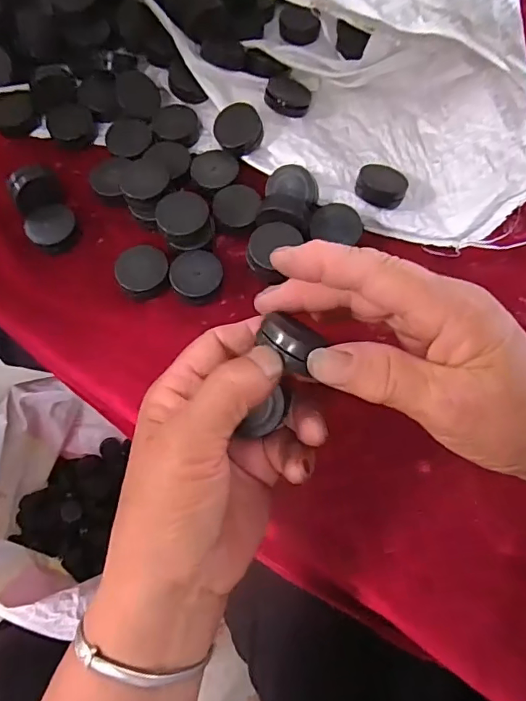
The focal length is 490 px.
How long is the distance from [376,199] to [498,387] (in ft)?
0.602

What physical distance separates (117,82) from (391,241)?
22.8 centimetres

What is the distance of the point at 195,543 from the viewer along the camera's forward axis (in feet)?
0.626

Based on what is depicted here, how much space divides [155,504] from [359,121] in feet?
1.024

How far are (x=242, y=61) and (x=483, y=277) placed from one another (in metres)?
0.231

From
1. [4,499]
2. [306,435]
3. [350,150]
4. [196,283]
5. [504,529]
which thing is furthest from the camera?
[4,499]

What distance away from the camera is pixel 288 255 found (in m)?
0.201

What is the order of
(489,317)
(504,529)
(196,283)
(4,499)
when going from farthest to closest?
(4,499), (196,283), (504,529), (489,317)

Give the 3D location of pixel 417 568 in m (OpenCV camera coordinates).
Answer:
(0.079, 0.112, 0.255)

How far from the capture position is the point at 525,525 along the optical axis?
25.9 cm

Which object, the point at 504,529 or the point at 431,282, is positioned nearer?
the point at 431,282

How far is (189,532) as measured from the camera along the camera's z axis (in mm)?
188

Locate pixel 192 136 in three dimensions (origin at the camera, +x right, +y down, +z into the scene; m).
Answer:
(-0.049, -0.151, 0.348)

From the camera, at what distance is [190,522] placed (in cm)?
18.7

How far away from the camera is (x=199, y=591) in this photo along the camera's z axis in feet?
0.650

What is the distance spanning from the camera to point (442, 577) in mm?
253

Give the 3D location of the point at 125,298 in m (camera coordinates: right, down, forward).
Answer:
(-0.086, -0.032, 0.309)

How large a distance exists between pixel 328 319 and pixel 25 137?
26.6 centimetres

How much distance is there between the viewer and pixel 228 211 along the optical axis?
0.320 metres

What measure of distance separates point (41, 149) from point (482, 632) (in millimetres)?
404

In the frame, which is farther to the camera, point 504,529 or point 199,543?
point 504,529

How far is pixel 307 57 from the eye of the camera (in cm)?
35.1

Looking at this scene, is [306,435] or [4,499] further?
[4,499]
